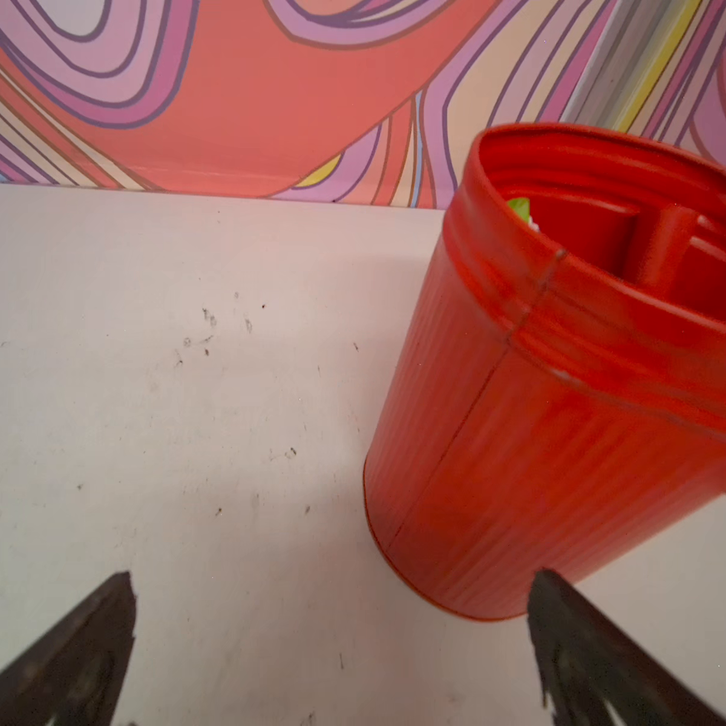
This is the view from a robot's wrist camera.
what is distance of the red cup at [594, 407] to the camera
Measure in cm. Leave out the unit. 8.6
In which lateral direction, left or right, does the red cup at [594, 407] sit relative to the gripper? right
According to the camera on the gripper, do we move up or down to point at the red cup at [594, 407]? up
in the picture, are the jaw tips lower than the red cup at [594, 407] yes
